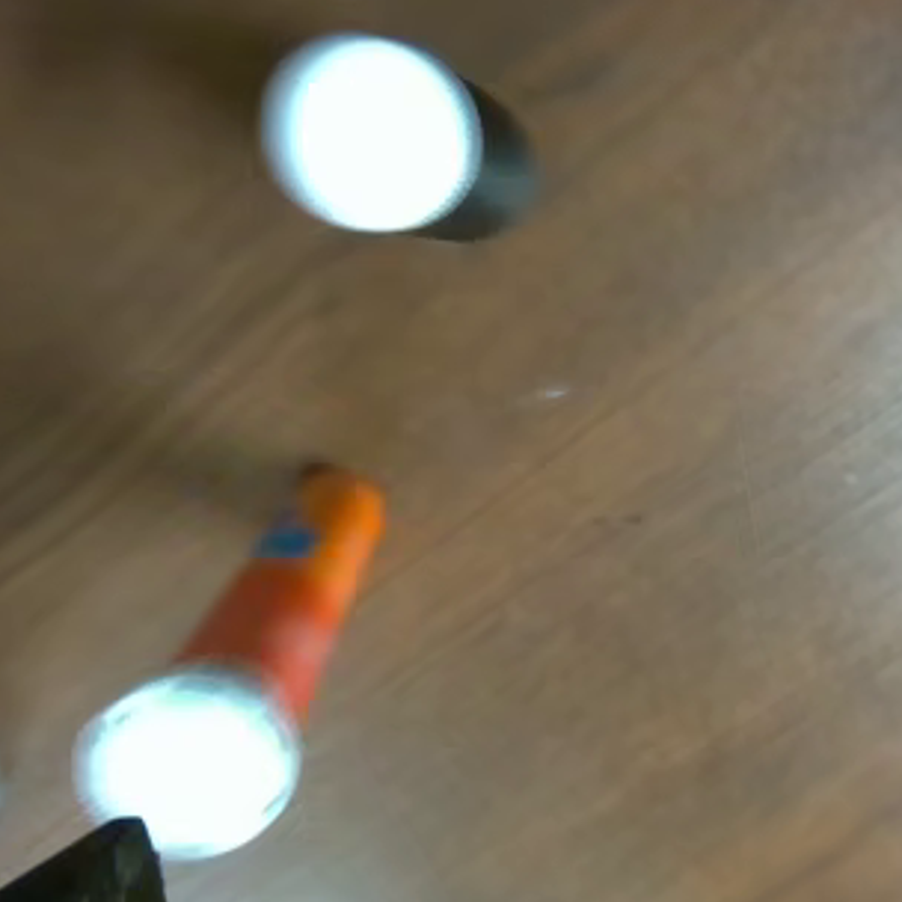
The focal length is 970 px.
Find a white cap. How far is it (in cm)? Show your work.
Pixel: (185, 749)
Opposite edges: (130, 693), (252, 839)
Size in pixels = sqrt((252 - 130)^2 + (839 - 693)^2) = 190 px
Actual size: about 3.3 cm
Distance from the camera = focal length * actual size / size in pixels = 970 * 3.3 / 190 = 16.8 cm
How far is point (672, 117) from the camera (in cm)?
25.3
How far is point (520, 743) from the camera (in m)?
0.32
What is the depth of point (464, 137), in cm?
15.2
